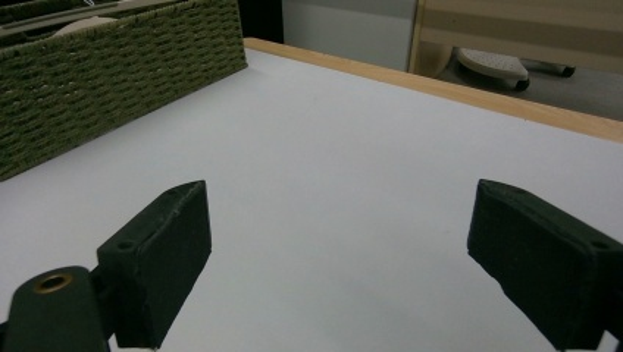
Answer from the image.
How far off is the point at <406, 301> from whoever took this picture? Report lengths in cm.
About 21.9 cm from the camera.

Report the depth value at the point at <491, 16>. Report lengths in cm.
That's 122.0 cm.

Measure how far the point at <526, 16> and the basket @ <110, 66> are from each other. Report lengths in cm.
Around 135.7 cm, point to point.

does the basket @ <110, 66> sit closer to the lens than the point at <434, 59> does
yes

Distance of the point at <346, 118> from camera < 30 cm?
no

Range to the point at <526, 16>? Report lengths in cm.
I'd estimate 115.2 cm.

